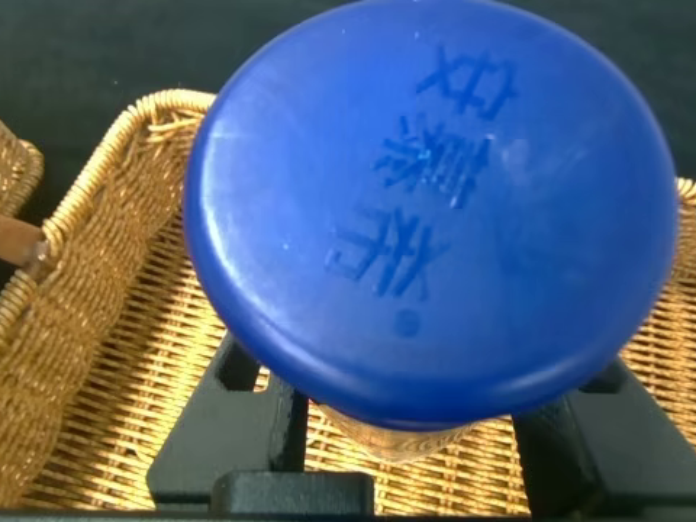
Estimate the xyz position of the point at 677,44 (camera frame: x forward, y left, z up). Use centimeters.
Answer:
(31.5, -22.8, 15.0)

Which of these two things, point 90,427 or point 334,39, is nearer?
point 334,39

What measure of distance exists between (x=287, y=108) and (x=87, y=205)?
0.18m

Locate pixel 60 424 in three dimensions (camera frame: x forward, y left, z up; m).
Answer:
(0.215, 0.130, -0.074)

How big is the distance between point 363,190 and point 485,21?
0.03 m

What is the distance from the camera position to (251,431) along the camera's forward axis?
0.242 feet

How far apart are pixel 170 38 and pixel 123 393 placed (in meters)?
0.26

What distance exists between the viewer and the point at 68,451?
0.699 feet

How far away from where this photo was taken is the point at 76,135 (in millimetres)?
306

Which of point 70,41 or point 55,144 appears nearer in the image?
point 55,144

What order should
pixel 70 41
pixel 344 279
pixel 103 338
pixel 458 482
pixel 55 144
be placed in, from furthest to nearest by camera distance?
pixel 70 41 > pixel 55 144 > pixel 103 338 > pixel 458 482 > pixel 344 279

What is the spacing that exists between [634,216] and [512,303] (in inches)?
0.77

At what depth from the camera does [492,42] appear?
0.06m

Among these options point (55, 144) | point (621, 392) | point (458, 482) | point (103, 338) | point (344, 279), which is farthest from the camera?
point (55, 144)

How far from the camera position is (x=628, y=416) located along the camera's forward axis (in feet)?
0.24

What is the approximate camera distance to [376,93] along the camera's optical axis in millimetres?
62

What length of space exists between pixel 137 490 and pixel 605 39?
0.39m

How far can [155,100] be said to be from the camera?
230 millimetres

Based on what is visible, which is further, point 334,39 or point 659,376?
point 659,376

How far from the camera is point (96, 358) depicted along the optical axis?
0.23 m

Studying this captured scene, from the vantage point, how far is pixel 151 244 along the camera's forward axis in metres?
0.26

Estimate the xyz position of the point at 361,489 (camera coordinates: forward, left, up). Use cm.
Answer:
(6.0, -0.2, -2.9)
